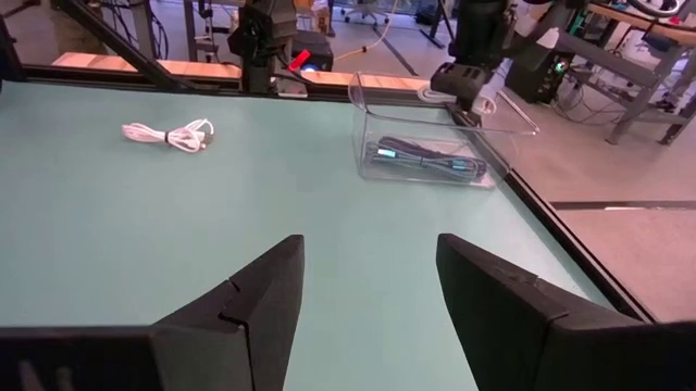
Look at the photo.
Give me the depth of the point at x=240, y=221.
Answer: Approx. 38.2 centimeters
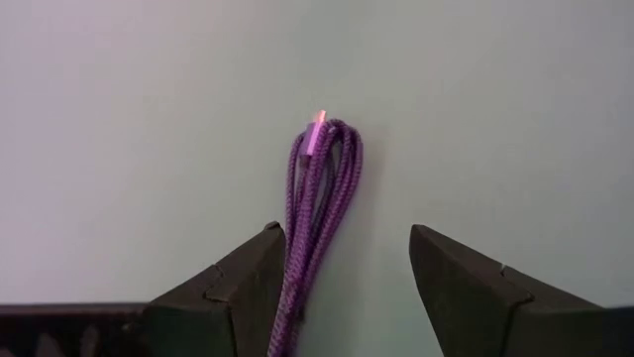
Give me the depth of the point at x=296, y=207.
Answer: Approx. 14.4 centimeters
